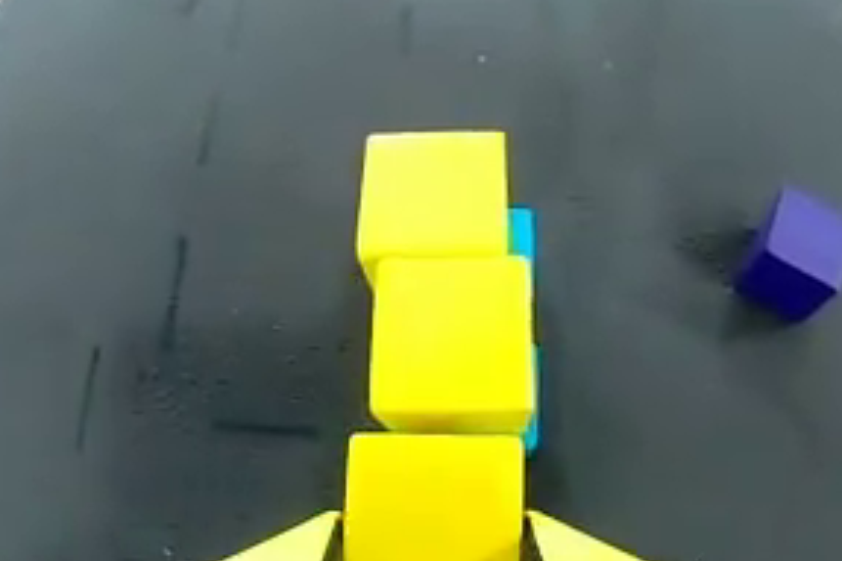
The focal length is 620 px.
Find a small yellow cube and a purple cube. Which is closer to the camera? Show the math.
Small yellow cube: pixel (450, 345), depth ≈ 11.2 cm
Purple cube: pixel (796, 265), depth ≈ 17.5 cm
Compare the depths: 11.2 < 17.5
Closer: small yellow cube
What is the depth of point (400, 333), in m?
0.12
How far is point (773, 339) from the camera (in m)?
0.20
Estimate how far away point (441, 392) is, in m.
0.11
